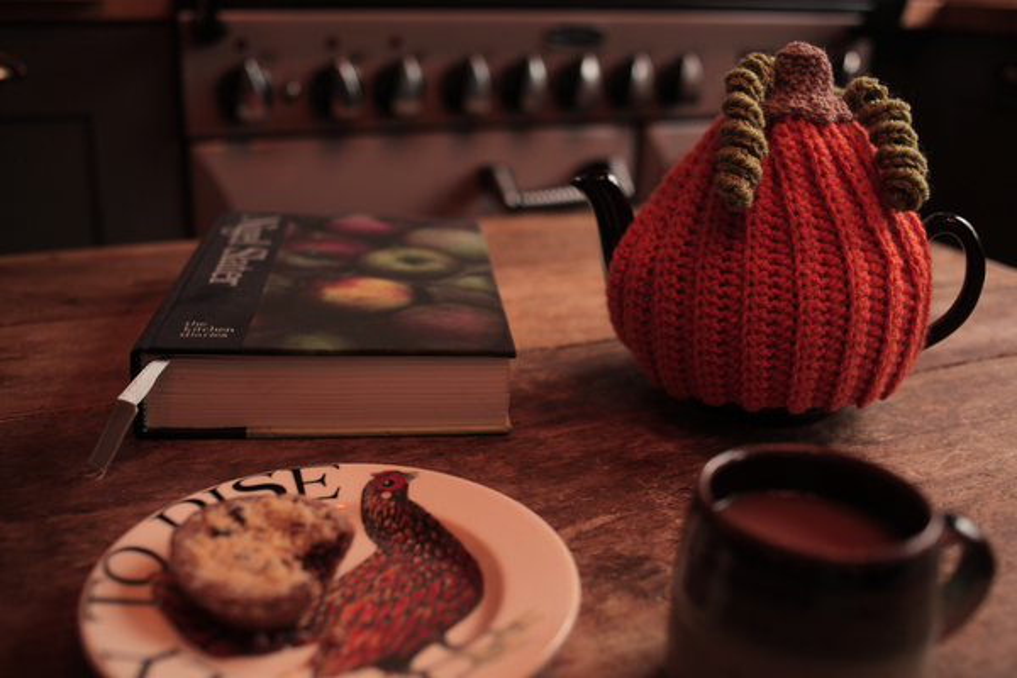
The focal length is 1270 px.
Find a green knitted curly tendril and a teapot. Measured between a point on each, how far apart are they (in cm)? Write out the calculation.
Green knitted curly tendril: pixel (743, 131), depth ≈ 61.4 cm
Teapot: pixel (783, 250), depth ≈ 62.1 cm
Gap in the image plane ≈ 6.1 cm
Depth gap = 62.1 - 61.4 = 0.7 cm
Total distance = √(gap in the image plane² + depth gap²) = √(6.1² + 0.7²) = 6.1 cm
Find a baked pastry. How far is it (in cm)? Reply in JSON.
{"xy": [260, 558], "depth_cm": 51.8}
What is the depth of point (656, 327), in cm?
65.3
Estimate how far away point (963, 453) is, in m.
0.670
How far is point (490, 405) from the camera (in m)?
0.672
